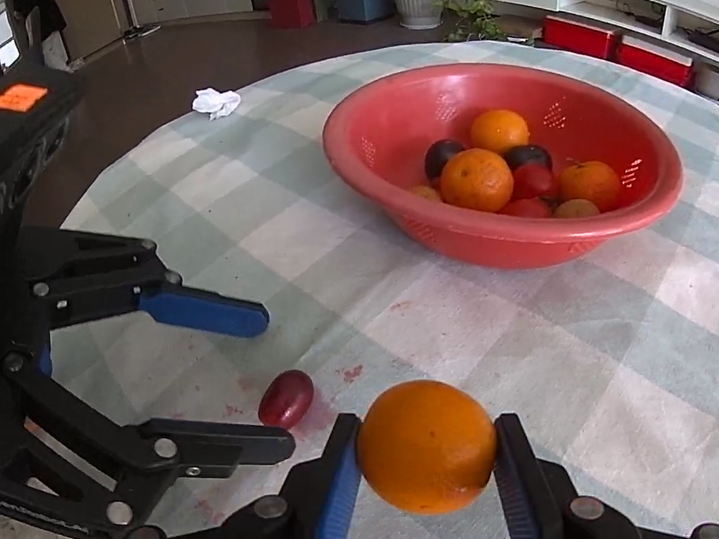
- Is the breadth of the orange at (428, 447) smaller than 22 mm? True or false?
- false
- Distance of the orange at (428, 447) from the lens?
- 10.1 cm
